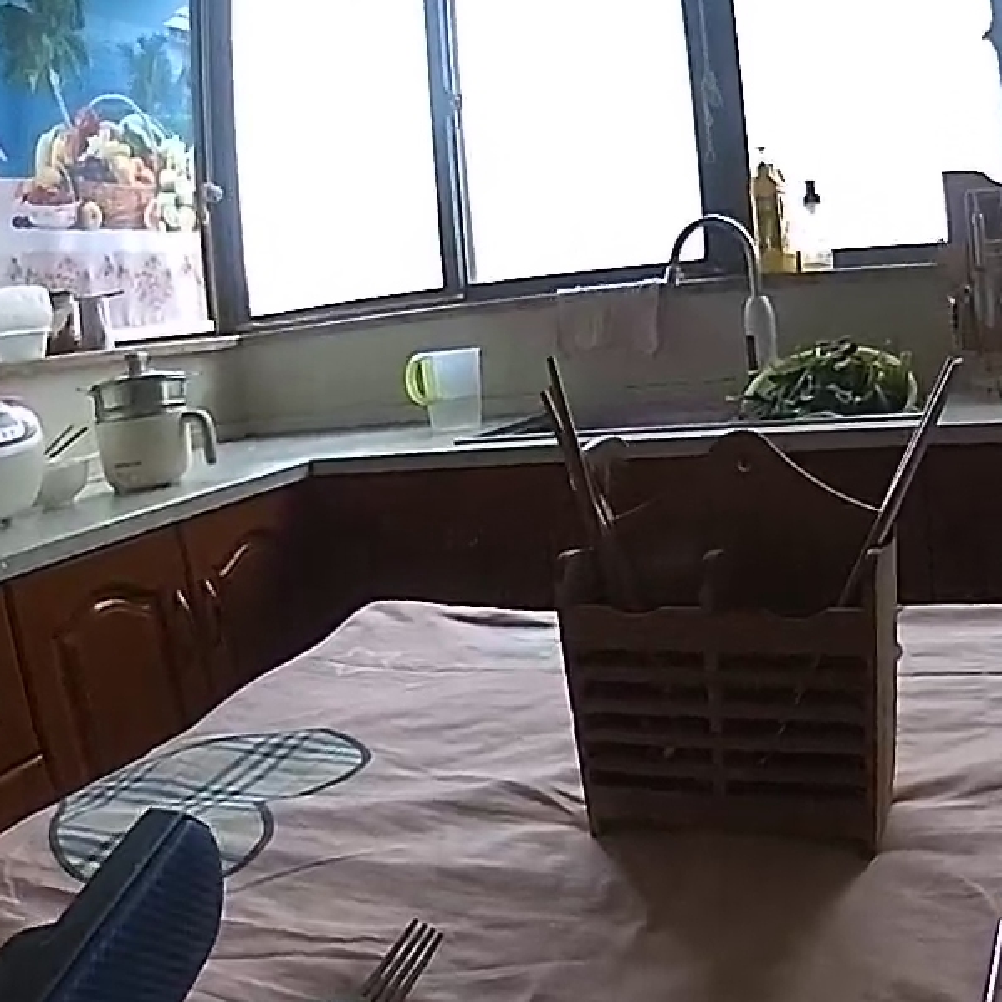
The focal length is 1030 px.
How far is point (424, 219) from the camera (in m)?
2.43
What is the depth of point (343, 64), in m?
2.41
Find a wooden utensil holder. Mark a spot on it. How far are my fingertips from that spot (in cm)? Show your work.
Where the fingertips would meet: pixel (651, 803), depth ~ 12.9 cm
Wooden utensil holder: pixel (708, 718), depth ~ 45.5 cm
Forward = object depth - fingertip depth = 45.5 - 12.9 = 32.6 cm
Right of the fingertips ~ 2.8 cm
Down from the fingertips ~ 5.2 cm
Distance = sqrt(forward**2 + right**2 + down**2) = sqrt(32.6**2 + 2.8**2 + 5.2**2) = 33.1 cm
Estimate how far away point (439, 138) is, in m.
2.36
